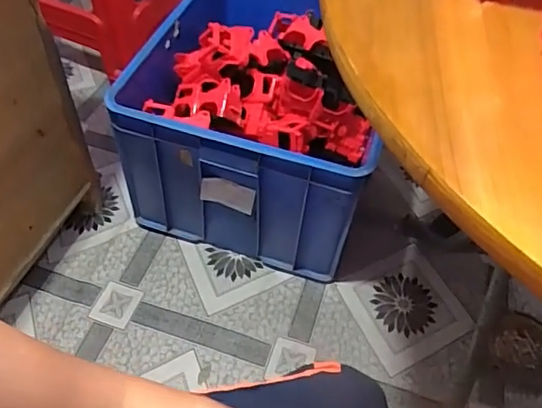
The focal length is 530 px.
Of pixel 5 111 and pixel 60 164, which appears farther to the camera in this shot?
pixel 60 164

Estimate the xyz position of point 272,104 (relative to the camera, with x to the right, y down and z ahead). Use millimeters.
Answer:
(2, -204, 1087)

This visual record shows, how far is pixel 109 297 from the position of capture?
1065 millimetres

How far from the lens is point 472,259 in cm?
114.4

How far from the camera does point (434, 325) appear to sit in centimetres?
106.7

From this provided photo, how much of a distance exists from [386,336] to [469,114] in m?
0.715

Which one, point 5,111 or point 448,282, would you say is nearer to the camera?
point 5,111

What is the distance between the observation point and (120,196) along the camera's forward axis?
126.3 centimetres

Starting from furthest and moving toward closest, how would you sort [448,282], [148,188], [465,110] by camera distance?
1. [448,282]
2. [148,188]
3. [465,110]

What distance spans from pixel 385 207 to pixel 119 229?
0.627 m

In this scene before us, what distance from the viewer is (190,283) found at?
108.8 centimetres

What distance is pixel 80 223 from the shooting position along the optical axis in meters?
1.193

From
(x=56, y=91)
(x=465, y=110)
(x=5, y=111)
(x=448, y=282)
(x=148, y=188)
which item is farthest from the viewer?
(x=448, y=282)

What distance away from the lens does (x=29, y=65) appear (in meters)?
0.864

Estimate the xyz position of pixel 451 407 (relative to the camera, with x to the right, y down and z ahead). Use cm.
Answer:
(32.8, 36.9, 97.0)

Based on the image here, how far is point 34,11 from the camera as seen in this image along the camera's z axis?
2.795 ft

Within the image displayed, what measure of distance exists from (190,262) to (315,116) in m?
0.404

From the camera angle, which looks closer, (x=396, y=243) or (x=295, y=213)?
(x=295, y=213)

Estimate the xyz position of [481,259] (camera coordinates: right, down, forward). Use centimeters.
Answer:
(44.9, 11.7, 113.6)

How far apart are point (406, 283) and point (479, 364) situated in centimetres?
26.1

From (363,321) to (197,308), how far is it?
0.333 m

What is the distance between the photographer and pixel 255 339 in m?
1.032

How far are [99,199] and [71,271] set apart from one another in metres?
0.191
